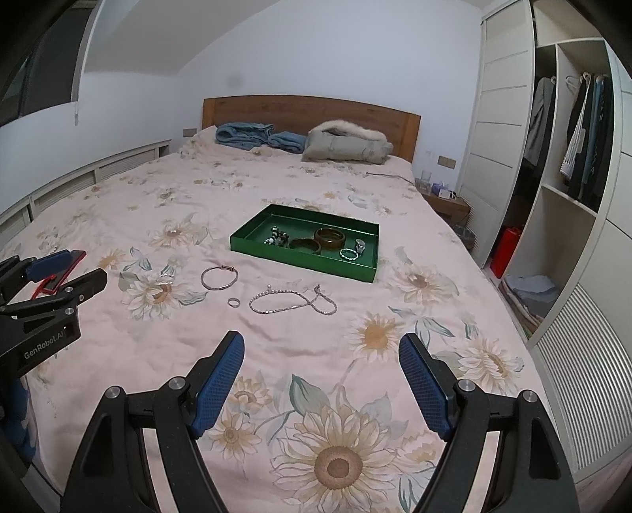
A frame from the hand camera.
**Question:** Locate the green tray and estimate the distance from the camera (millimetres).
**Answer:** column 300, row 259, 459 mm

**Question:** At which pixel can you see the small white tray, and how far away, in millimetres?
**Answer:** The camera can't see the small white tray from here.

